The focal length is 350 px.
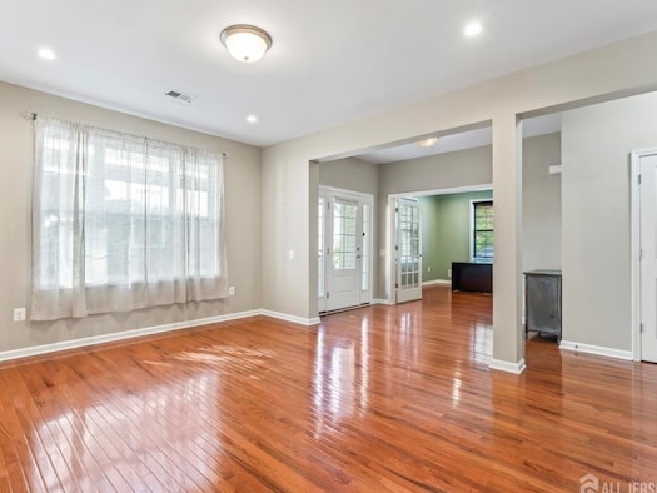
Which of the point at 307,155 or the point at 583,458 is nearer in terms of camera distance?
the point at 583,458

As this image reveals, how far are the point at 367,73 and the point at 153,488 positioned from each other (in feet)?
11.6

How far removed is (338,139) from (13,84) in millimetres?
3659

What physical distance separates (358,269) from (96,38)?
5.15 metres

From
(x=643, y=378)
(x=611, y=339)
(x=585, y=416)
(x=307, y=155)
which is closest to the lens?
(x=585, y=416)

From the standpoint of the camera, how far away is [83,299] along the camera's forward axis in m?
3.83

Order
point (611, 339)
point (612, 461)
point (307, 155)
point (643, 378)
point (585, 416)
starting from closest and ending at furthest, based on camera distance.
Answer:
point (612, 461) → point (585, 416) → point (643, 378) → point (611, 339) → point (307, 155)

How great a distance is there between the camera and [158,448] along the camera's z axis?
2.03m

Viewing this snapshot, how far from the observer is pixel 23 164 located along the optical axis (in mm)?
3502

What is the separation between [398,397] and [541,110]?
2827 mm

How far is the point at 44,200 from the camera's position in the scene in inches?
141

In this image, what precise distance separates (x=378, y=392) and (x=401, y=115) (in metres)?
3.04

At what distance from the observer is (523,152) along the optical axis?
5533 millimetres

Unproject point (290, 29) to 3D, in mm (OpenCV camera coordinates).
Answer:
(-292, -1652, 2629)

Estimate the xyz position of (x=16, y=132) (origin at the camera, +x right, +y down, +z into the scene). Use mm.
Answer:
(-3254, -1195, 3462)

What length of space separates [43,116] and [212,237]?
7.78ft

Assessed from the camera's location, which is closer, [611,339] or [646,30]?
[646,30]

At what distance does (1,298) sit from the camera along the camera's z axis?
3376 mm

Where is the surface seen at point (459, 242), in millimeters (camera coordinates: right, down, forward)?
(3759, -132, 10245)

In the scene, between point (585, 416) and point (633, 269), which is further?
point (633, 269)

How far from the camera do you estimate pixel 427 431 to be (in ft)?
7.49

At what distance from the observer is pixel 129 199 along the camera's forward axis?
4.22 m

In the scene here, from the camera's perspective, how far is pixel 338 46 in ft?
9.48
